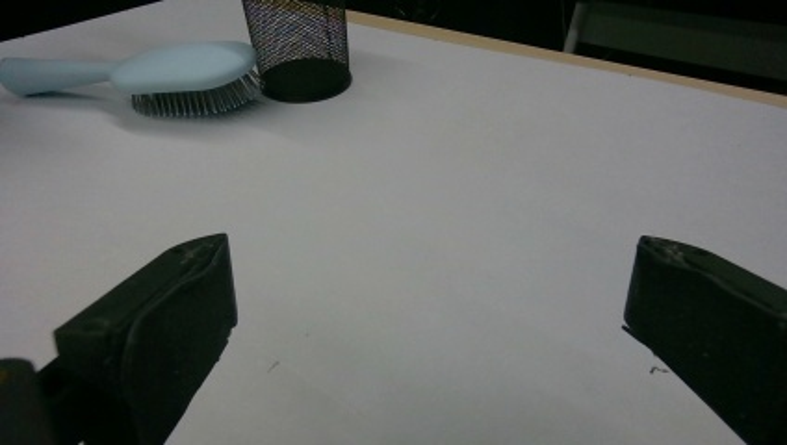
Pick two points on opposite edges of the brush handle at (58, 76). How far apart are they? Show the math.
Physical size ≈ 2.4 cm
Endpoints: (58, 60), (58, 89)
Size in pixels = 89 - 60 = 29 px
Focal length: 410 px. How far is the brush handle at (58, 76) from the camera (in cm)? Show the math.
Depth = focal length · physical size / size in pixels = 410 · 2.4 / 29 = 33.9 cm
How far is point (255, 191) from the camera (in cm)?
25.6
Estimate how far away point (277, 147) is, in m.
0.292
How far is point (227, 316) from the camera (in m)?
0.078
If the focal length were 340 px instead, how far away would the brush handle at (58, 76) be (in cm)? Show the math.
Depth = focal length · physical size / size in pixels = 340 · 2.4 / 29 = 28.1 cm
